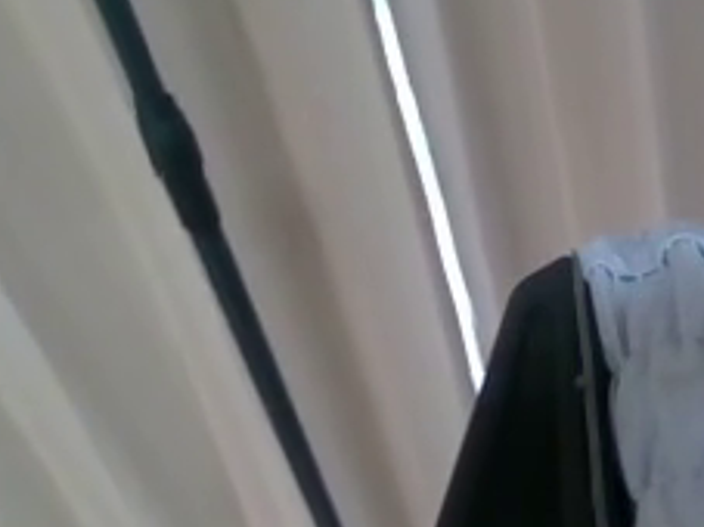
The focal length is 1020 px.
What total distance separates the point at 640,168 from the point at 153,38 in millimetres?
408

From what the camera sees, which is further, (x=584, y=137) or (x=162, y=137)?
(x=584, y=137)

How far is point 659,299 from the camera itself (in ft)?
0.31

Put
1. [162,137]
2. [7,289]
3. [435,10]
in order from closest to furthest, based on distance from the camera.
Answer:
[162,137] < [435,10] < [7,289]

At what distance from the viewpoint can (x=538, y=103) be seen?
0.86m

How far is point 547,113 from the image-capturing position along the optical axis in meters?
0.86

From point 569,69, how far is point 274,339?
0.39 metres

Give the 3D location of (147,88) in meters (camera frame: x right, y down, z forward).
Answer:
(-0.117, -0.103, 0.639)

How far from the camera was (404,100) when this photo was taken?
82.9 centimetres

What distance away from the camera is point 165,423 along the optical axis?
1.08m

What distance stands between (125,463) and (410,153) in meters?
0.47

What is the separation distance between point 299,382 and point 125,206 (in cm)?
25.4

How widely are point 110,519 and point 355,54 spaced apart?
0.64m

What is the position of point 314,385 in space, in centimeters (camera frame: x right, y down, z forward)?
(-3.6, 12.5, 106.0)

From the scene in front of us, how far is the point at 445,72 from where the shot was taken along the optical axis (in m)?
0.80

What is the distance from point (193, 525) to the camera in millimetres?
1180

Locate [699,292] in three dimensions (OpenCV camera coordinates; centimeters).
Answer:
(3.3, 0.3, 9.4)

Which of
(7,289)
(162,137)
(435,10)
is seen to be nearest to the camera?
(162,137)

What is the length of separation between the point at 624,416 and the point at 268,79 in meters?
0.81

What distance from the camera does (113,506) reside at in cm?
114.4

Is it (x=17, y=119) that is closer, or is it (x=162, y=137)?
(x=162, y=137)

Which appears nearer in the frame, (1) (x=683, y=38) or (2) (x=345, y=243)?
(1) (x=683, y=38)

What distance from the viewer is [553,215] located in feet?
3.02
